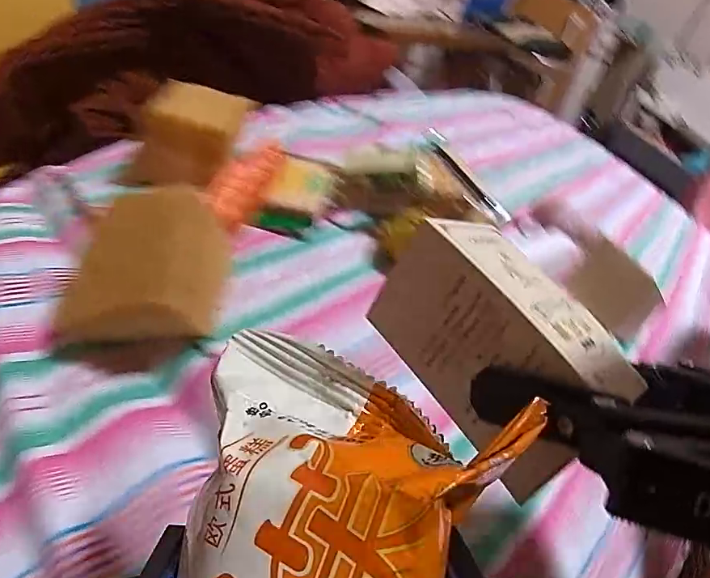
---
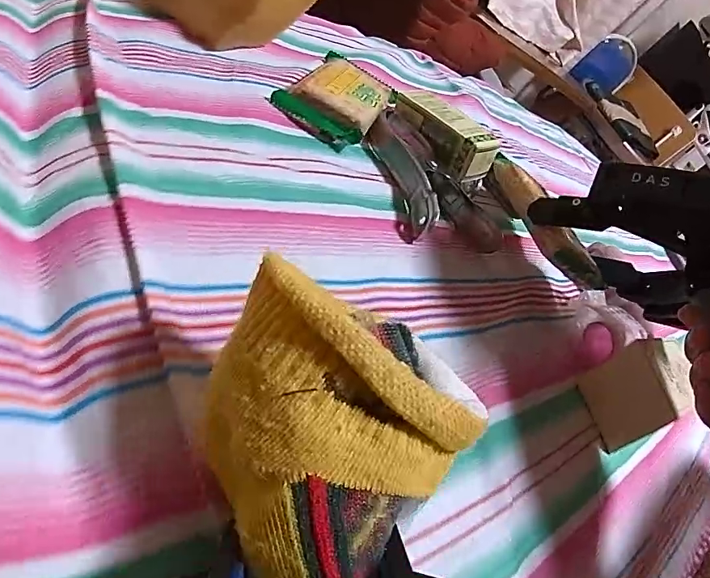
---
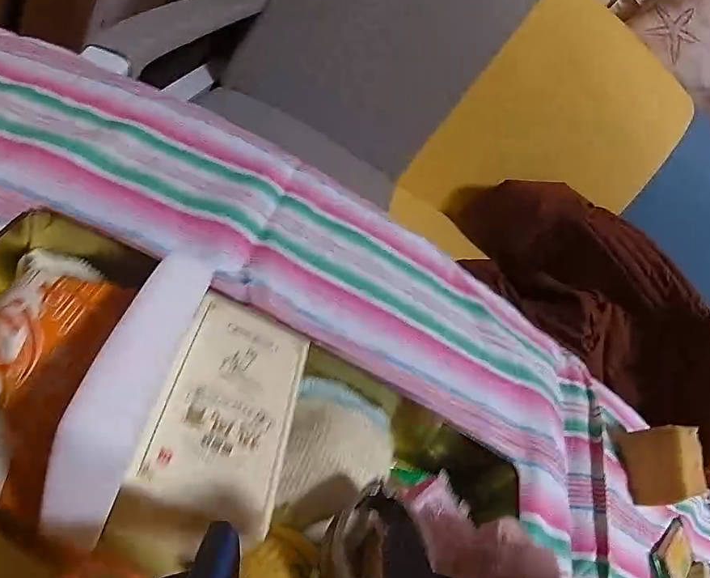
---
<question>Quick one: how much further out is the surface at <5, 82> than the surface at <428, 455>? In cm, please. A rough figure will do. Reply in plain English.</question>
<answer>Along the optical axis, the surface at <5, 82> lies beyond the surface at <428, 455> by 5 cm.</answer>
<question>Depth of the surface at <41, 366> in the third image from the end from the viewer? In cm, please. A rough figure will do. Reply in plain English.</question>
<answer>The range from the camera to the surface at <41, 366> in the third image from the end is 22 cm.</answer>
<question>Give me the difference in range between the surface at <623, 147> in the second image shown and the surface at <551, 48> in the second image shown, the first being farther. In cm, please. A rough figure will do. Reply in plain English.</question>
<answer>Along the optical axis, the surface at <623, 147> in the second image shown is offset behind the surface at <551, 48> in the second image shown by 35 cm.</answer>
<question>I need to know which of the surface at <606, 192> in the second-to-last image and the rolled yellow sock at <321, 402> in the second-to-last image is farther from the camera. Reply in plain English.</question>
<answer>For the surface at <606, 192> in the second-to-last image versus the rolled yellow sock at <321, 402> in the second-to-last image, the deeper object is the surface at <606, 192> in the second-to-last image.</answer>
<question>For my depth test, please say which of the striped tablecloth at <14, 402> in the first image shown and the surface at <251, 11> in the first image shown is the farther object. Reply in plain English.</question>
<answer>Of the striped tablecloth at <14, 402> in the first image shown and the surface at <251, 11> in the first image shown, the more distant from the viewpoint is the surface at <251, 11> in the first image shown.</answer>
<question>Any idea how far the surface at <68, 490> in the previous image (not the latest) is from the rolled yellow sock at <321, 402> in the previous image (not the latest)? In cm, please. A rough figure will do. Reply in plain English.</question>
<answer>Going straight from the surface at <68, 490> in the previous image (not the latest) to the rolled yellow sock at <321, 402> in the previous image (not the latest) covers 8 cm.</answer>
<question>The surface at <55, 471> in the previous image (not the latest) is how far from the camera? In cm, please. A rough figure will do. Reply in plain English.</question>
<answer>Along the camera's viewing axis, the surface at <55, 471> in the previous image (not the latest) is 11 cm out.</answer>
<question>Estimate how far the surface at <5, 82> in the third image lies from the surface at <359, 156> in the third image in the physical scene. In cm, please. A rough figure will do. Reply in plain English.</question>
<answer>The vector from the surface at <359, 156> in the third image to the surface at <5, 82> in the third image has a length of 66 cm.</answer>
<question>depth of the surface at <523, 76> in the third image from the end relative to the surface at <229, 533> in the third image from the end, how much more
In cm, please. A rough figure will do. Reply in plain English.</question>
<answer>The depth offset of the surface at <523, 76> in the third image from the end relative to the surface at <229, 533> in the third image from the end is 188 cm.</answer>
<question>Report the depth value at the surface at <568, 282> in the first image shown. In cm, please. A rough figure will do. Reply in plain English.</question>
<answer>The distance between the lens and the surface at <568, 282> in the first image shown is 34 cm.</answer>
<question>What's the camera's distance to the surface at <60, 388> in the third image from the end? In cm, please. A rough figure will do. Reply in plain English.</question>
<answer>The surface at <60, 388> in the third image from the end lies at roughly 22 cm from the camera.</answer>
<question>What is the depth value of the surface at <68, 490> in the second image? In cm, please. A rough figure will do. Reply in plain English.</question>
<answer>By my estimate, the surface at <68, 490> in the second image is 11 cm from the camera.</answer>
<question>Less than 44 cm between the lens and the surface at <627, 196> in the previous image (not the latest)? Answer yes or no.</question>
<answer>yes</answer>
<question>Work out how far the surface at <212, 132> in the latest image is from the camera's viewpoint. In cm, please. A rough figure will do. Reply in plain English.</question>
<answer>The distance between the lens and the surface at <212, 132> in the latest image is 37 cm.</answer>
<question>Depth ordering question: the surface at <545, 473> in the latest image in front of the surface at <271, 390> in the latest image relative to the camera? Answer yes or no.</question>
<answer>no</answer>
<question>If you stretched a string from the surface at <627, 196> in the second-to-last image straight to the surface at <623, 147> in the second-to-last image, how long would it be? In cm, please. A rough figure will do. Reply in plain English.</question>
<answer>A straight line from the surface at <627, 196> in the second-to-last image to the surface at <623, 147> in the second-to-last image would be 170 cm long.</answer>
